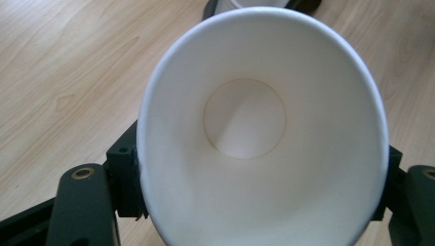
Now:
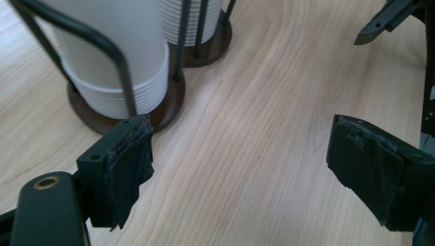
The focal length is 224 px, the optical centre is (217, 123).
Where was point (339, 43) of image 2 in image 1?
[412, 15]
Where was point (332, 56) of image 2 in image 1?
[405, 25]
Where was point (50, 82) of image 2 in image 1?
[187, 15]
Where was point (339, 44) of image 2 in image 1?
[412, 15]
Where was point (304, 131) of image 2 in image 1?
[377, 82]
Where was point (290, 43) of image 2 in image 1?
[369, 10]
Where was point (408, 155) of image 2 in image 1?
on the gripper
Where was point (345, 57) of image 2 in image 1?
[417, 28]
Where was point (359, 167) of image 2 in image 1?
on the gripper
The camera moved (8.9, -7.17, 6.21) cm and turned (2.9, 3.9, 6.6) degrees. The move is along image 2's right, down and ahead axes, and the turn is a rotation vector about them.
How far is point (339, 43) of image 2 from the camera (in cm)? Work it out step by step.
Match in image 1: (412, 15)
Lens distortion: small
Corrected for the turn = (412, 15) rotated by (-2.9, -3.9, -6.6) degrees = (371, 15)
Parallax in x = 371 - 339 = 32 px
Pixels from centre = 371 - 217 = 154 px
Depth = (focal length * move right - pixels from centre * move ahead) / parallax = (224 * 8.9 - 154 * 6.21) / 32 = (1993.6 - 956.34) / 32 = 1037.26 / 32 = 32.4 cm
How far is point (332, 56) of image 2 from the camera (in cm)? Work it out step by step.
Match in image 1: (405, 25)
Lens distortion: small
Corrected for the turn = (405, 25) rotated by (-2.9, -3.9, -6.6) degrees = (366, 24)
Parallax in x = 366 - 332 = 34 px
Pixels from centre = 366 - 217 = 149 px
Depth = (focal length * move right - pixels from centre * move ahead) / parallax = (224 * 8.9 - 149 * 6.21) / 34 = (1993.6 - 925.29) / 34 = 1068.31 / 34 = 31.4 cm
